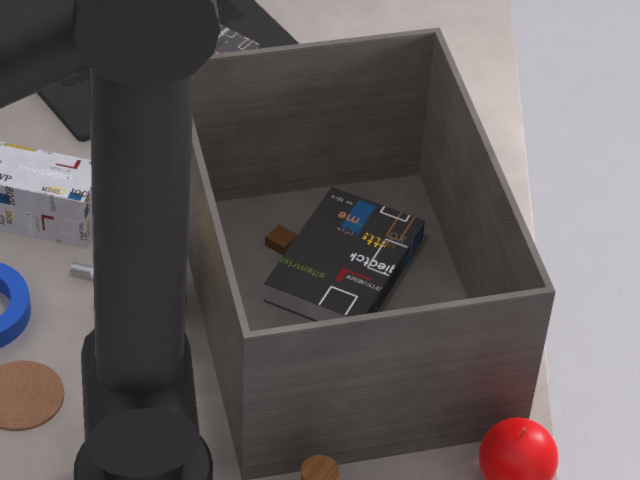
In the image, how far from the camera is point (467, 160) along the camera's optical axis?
5.928 ft

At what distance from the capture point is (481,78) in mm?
2149

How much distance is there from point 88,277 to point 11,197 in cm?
12.4

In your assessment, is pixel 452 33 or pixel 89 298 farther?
pixel 452 33

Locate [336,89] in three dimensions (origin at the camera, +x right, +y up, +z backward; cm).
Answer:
(1.8, 16.8, -188.9)

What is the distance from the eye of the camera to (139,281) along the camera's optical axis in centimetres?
141.9

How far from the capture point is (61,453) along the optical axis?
1718mm

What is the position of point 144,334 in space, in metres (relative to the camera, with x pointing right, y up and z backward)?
(-0.152, -0.082, -1.467)

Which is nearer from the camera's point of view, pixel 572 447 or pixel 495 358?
pixel 495 358

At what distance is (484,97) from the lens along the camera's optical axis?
2124 mm

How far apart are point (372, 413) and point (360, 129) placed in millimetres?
402

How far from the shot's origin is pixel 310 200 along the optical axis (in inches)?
77.97

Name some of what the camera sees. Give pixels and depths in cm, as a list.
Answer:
- book [344, 258]: 187.7 cm

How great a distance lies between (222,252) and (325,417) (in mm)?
194

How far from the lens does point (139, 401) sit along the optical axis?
1519 millimetres

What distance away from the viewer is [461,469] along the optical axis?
1.72 meters

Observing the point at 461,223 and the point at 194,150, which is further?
the point at 461,223

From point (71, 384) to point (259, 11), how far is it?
646 millimetres
